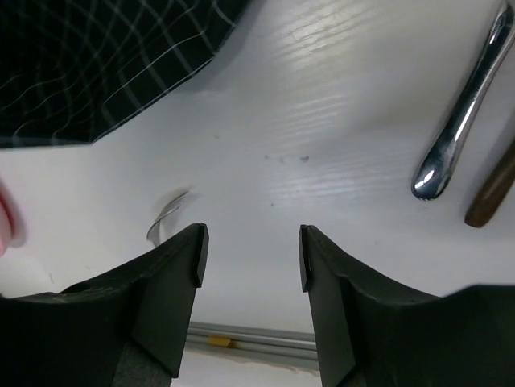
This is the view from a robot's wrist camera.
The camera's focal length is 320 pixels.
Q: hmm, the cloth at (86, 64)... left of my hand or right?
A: left
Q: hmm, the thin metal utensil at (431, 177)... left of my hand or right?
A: right
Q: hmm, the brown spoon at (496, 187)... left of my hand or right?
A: right
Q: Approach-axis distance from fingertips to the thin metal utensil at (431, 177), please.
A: about 36 millimeters
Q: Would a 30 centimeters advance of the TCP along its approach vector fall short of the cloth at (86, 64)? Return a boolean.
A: false
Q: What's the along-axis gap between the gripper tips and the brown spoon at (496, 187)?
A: about 23 millimeters
